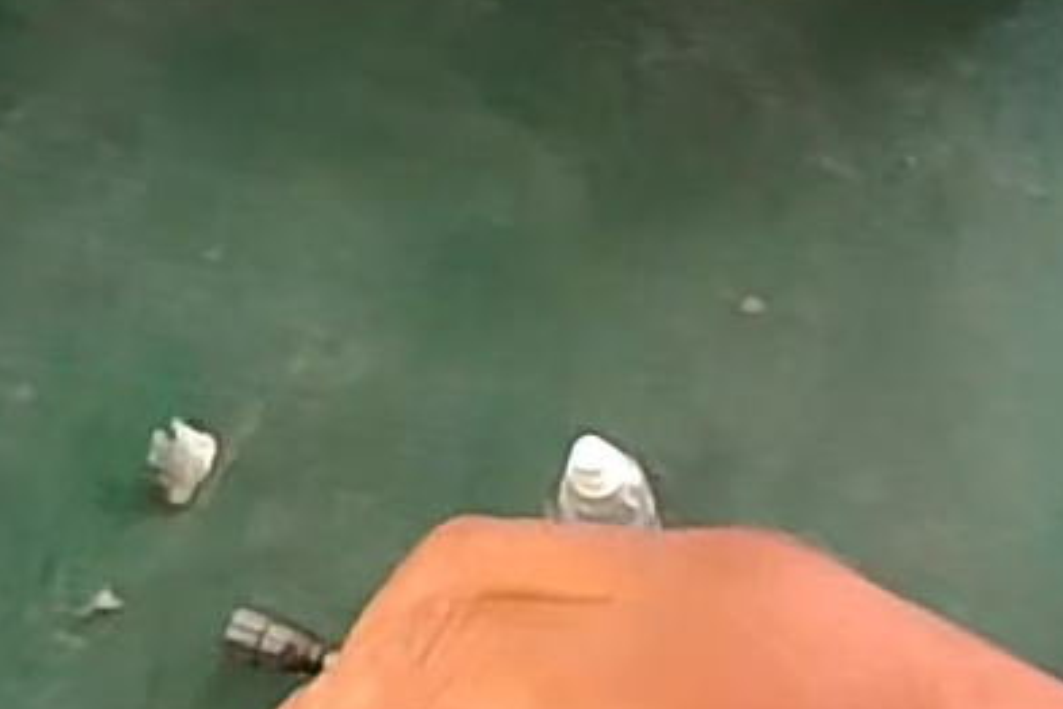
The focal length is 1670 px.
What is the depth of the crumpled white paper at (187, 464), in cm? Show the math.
Edges: (181, 418), (181, 509)
Physical span ≈ 4.8 cm
Span in the image = 509 - 418 = 91 px
Depth = focal length × physical span / span in the image = 1670 × 4.8 / 91 = 88.1 cm
